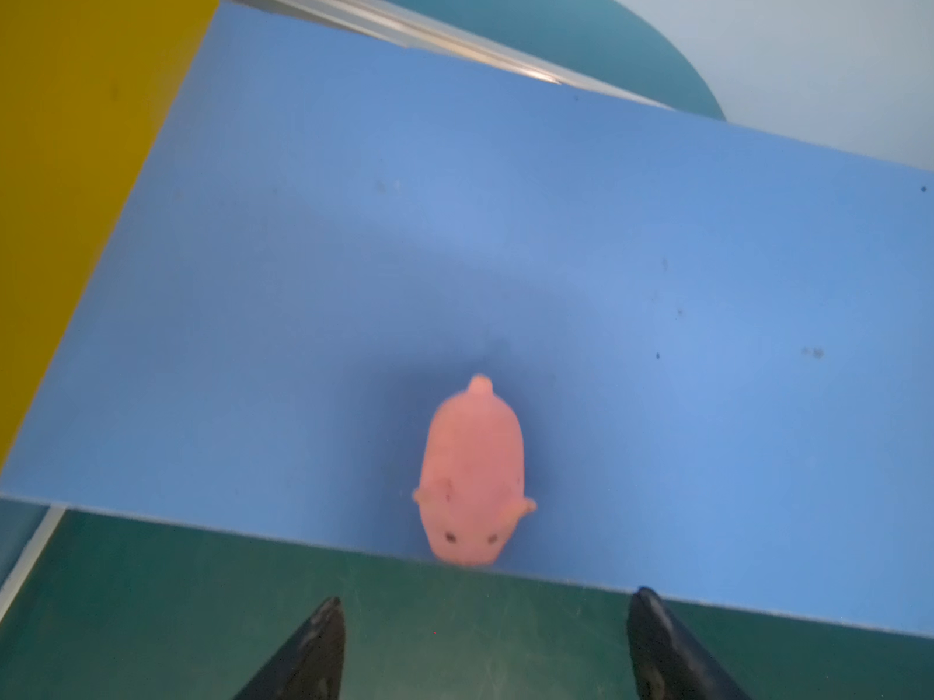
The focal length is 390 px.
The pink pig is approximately 2.9 centimetres in width.
